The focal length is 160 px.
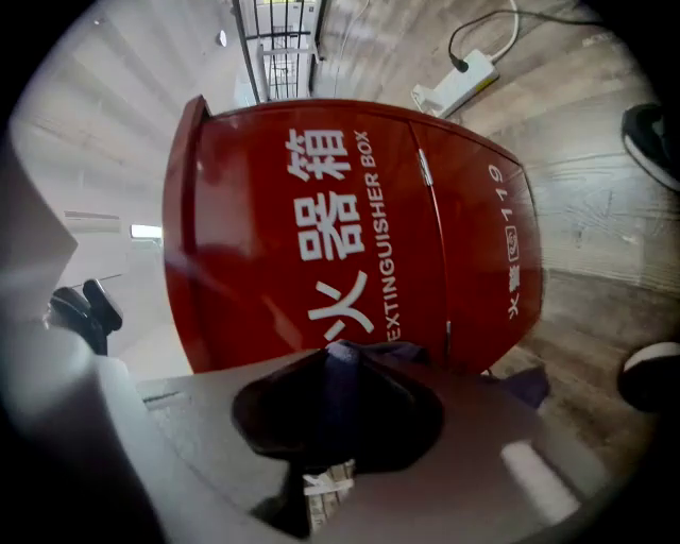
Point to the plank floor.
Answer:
(595, 202)

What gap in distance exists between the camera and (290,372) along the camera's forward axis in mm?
73

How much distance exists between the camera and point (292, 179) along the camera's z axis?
0.327 ft

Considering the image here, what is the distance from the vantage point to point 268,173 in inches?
3.73

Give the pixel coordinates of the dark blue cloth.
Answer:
(345,400)

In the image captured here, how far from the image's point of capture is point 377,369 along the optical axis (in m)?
0.077

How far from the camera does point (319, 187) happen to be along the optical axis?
105mm

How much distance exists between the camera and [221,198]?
0.089 meters

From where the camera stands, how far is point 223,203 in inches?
3.54

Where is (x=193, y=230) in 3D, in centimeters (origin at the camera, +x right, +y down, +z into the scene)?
(-9.9, -2.8, 8.4)

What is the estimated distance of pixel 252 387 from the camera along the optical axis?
5.8cm
